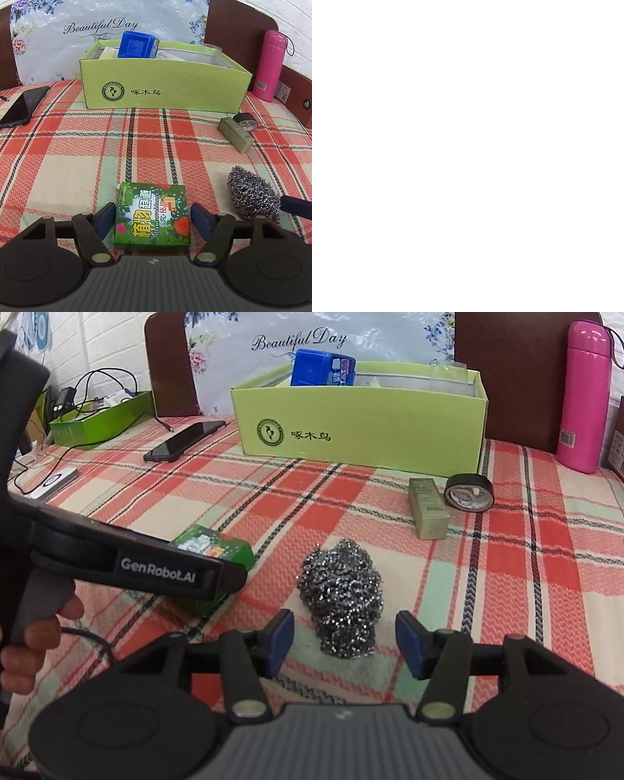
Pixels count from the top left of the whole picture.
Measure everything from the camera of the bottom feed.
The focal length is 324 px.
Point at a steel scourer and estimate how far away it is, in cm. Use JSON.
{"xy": [343, 595], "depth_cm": 14.8}
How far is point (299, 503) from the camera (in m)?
0.290
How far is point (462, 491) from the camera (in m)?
0.268
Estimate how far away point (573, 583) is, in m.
0.197
